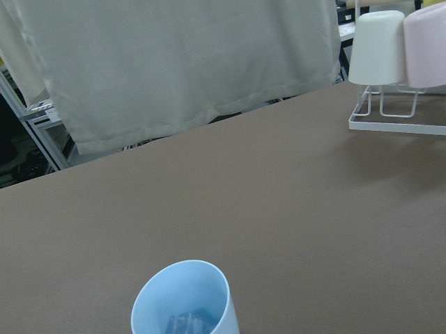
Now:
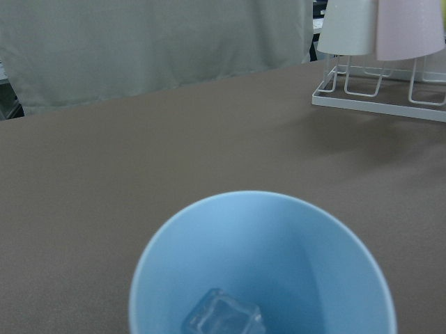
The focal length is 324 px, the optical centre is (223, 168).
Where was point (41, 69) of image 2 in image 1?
[89, 109]
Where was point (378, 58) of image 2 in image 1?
[411, 85]
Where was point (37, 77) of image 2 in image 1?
[86, 116]
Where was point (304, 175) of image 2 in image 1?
[349, 206]
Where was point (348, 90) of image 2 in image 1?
[384, 111]
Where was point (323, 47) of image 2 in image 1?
[353, 78]
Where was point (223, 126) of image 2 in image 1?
[266, 160]
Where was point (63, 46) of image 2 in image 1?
[106, 85]
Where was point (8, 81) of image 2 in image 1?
[61, 122]
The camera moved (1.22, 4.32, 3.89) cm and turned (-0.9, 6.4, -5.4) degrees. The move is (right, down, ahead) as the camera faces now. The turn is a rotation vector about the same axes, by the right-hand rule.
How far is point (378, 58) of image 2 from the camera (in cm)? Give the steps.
Match in image 1: (411, 85)
Lens distortion: small
With the camera's turn undone = (411, 85) rotated by (0.9, -6.4, 5.4) degrees = (373, 100)
Shift in y = 100 - 58 = 42 px
Pixels from centre = 100 - 168 = -68 px
Depth = (focal length · move down - pixels from centre · move ahead) / shift = (324 · 4.32 - (-68) · 3.89) / 42 = (1399.68 - (-264.52)) / 42 = 1664.2 / 42 = 39.6 cm
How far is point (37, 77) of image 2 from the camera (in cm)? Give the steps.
Match in image 1: (86, 116)
Lens distortion: small
With the camera's turn undone = (86, 116) rotated by (0.9, -6.4, 5.4) degrees = (47, 93)
Shift in y = 93 - 77 = 16 px
Pixels from centre = 93 - 168 = -75 px
Depth = (focal length · move down - pixels from centre · move ahead) / shift = (324 · 4.32 - (-75) · 3.89) / 16 = (1399.68 - (-291.75)) / 16 = 1691.43 / 16 = 105.7 cm
